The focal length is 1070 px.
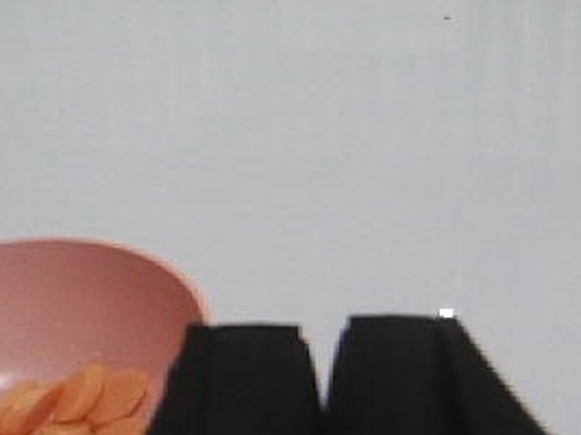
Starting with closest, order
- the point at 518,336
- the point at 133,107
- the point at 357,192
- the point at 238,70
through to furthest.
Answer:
the point at 518,336 → the point at 357,192 → the point at 133,107 → the point at 238,70

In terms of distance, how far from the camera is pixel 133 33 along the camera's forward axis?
29.10 inches

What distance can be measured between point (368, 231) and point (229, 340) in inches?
15.55

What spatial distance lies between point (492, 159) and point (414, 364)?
1.521ft

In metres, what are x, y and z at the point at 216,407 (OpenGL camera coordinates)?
(-0.007, -0.017, -0.099)

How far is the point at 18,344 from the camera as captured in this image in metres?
0.393

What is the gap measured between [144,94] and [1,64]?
0.378 feet

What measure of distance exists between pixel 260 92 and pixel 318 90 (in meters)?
0.036

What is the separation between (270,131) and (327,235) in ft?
0.382

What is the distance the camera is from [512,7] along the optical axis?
2.493 ft

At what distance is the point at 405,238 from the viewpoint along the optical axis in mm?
498

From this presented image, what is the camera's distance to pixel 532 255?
48.1 cm

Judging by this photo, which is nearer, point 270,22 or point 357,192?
point 357,192

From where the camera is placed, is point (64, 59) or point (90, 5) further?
point (90, 5)

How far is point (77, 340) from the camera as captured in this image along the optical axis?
15.59 inches

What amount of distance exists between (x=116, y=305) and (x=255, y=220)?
0.136m

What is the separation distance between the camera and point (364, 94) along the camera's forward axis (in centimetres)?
63.9

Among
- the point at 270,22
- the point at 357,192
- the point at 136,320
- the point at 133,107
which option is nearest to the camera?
the point at 136,320

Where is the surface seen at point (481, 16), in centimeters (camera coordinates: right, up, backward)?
(13.5, 14.2, -74.5)

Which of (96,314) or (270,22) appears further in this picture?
(270,22)

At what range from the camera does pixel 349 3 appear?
782mm

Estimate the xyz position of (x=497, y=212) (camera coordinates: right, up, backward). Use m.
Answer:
(0.099, 0.003, -0.514)

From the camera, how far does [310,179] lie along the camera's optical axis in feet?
1.798
